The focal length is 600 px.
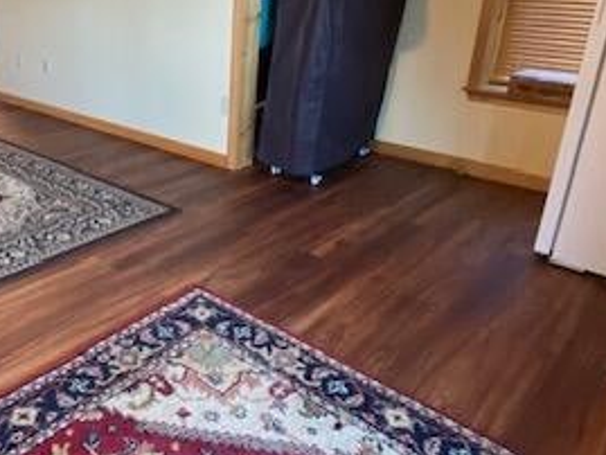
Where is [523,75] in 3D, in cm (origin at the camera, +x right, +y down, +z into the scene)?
(118, -88, 372)

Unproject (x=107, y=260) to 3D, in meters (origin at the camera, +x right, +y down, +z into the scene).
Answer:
(-0.85, 0.14, 2.49)

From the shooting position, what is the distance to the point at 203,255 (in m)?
2.62

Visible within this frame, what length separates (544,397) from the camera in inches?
82.1

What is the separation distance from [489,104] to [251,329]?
7.54 feet

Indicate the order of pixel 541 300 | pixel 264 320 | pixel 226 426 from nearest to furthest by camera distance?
pixel 226 426 < pixel 264 320 < pixel 541 300

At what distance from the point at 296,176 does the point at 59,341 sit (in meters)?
1.88

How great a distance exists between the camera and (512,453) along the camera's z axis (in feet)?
6.03

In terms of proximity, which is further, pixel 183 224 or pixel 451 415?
pixel 183 224

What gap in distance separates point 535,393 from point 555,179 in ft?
3.33

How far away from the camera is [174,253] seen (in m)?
2.61

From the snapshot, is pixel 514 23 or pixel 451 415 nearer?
pixel 451 415

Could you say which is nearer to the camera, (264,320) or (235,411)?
(235,411)

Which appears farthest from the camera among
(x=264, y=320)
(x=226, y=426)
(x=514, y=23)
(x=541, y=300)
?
(x=514, y=23)

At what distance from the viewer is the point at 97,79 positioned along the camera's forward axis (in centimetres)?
403

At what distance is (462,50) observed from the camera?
3.77 metres

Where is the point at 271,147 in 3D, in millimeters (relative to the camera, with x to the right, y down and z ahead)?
(-211, -467, 3472)

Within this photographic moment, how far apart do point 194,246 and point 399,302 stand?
0.88 m

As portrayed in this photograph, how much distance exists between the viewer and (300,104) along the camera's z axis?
3.28 metres

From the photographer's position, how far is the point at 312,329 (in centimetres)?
222

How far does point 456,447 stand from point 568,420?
1.28ft

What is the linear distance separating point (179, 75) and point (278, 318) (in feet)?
6.51

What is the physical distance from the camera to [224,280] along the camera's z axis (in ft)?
8.07
